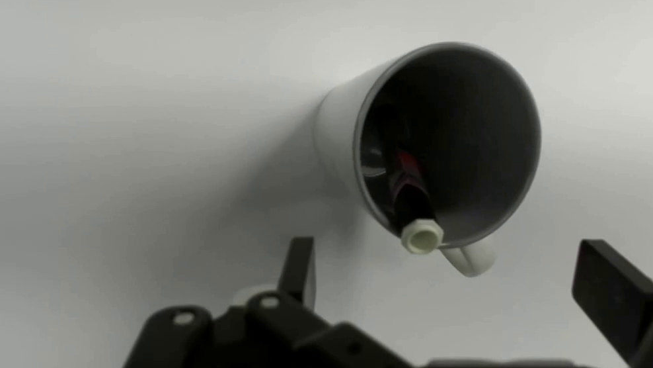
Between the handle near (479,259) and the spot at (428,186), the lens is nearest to the handle near (479,259).
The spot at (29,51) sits 27.9 cm from the camera.
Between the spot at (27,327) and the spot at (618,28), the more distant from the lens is the spot at (618,28).
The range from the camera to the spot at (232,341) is 11.1 cm.
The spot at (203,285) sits 31.7 cm from the camera.
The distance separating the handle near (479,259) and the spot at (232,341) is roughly 15.9 cm.
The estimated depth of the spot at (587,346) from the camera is 38.5 cm.
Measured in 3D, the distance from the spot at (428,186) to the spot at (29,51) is 23.4 cm.
